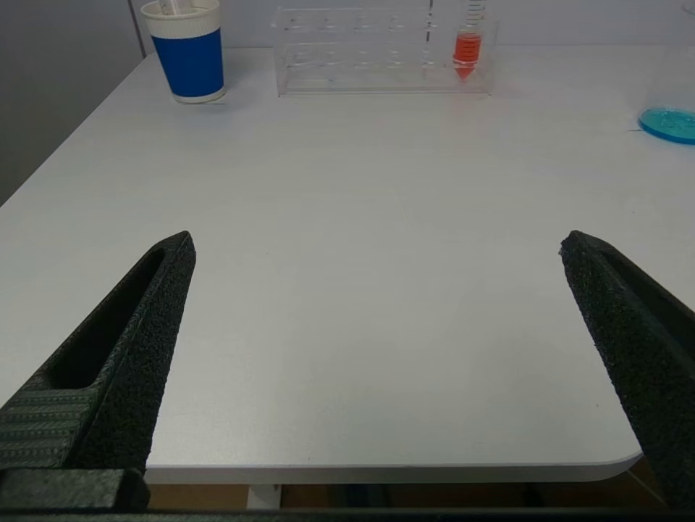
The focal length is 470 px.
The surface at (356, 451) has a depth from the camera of 21.6 centimetres.
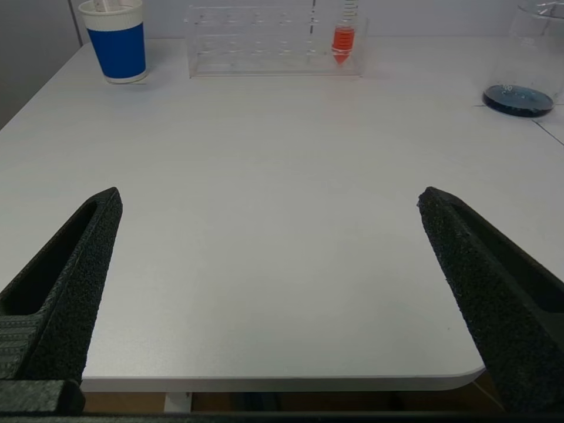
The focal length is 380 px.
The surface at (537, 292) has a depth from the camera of 8.8 centimetres.
